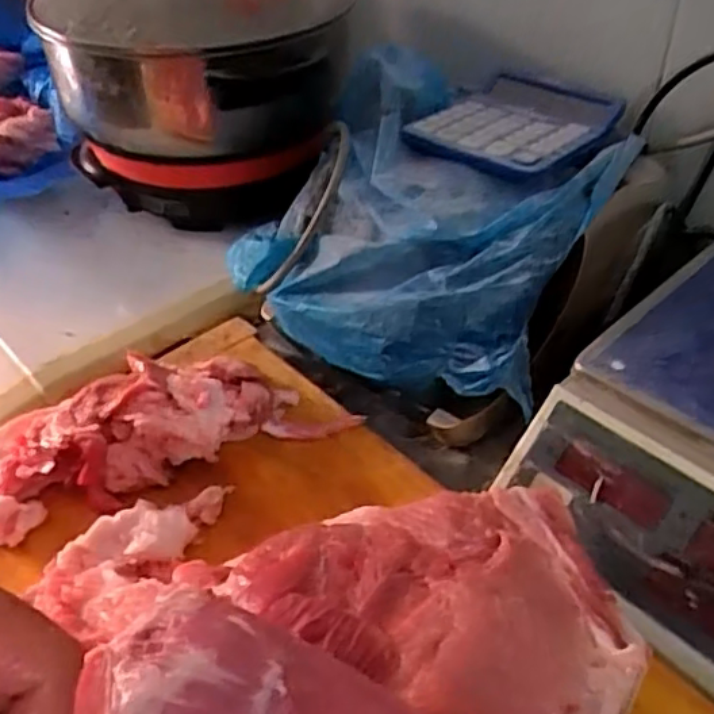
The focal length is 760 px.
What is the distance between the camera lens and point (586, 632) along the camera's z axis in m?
0.364

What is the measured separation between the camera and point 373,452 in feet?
1.674

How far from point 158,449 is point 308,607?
0.611 feet

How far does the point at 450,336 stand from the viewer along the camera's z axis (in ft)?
1.657

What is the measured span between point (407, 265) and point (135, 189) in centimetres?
31.0

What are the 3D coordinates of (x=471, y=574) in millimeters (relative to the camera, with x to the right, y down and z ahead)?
(56, 107, 375)

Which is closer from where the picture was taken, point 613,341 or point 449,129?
point 613,341

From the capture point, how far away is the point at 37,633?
0.712ft

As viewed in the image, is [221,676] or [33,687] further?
[221,676]

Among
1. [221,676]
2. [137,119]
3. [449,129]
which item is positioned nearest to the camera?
[221,676]

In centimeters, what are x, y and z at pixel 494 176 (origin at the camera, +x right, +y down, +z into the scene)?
(9.7, -12.8, 53.7)

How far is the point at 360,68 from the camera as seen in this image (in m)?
0.646

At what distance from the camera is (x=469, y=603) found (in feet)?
1.170

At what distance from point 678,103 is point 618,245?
0.419 feet

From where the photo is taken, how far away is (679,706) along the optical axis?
38.5 centimetres

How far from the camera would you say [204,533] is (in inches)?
18.56

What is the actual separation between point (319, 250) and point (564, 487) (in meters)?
0.249

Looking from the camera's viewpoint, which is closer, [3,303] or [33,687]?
[33,687]

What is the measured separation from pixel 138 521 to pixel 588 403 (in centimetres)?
28.2

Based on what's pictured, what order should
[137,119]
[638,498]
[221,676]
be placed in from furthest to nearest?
1. [137,119]
2. [638,498]
3. [221,676]

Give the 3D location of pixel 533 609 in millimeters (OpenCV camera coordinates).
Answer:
(83, 119, 358)

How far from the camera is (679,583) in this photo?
426 millimetres

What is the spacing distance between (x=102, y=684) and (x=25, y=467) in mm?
250
